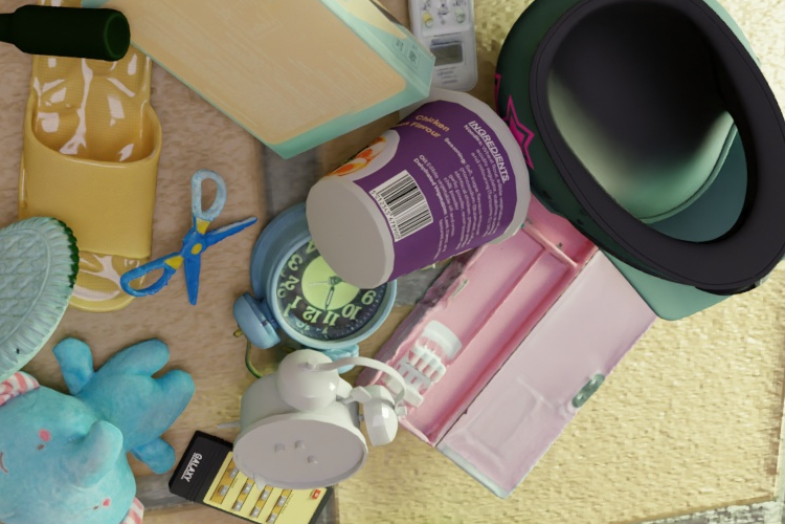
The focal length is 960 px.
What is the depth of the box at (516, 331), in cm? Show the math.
Edges: (592, 242), (425, 442)
Real size ≈ 22.3 cm
Size in the image = √((592 - 425)² + (442 - 242)²) = 261 px
Depth = focal length · real size / size in the image = 960 · 22.3 / 261 = 82.0 cm
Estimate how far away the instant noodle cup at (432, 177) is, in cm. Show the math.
Edges: (332, 270), (510, 132)
Real size ≈ 16.1 cm
Size in the image = √((510 - 332)² + (270 - 132)²) = 225 px
Depth = focal length · real size / size in the image = 960 · 16.1 / 225 = 68.7 cm
